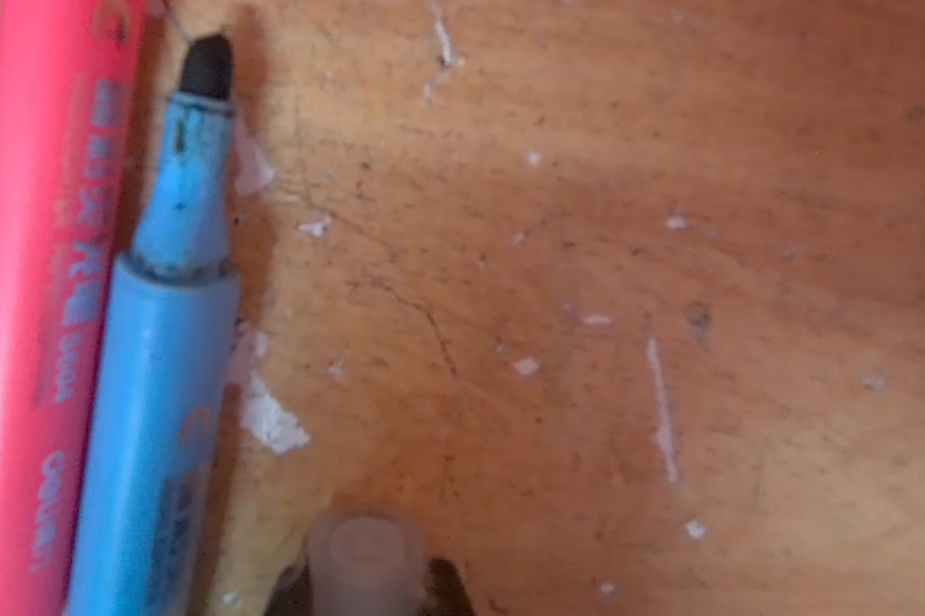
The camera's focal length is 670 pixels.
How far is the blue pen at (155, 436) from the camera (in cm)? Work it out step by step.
Physical size ≈ 1.5 cm
Edges: (92, 428), (216, 445)
Apparent size = √((216 − 92)² + (445 − 428)²) = 125 px
Depth = focal length × physical size ÷ apparent size = 670 × 1.5 ÷ 125 = 8.0 cm
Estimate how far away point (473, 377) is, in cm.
9.2
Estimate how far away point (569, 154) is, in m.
0.09
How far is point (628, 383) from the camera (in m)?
0.09
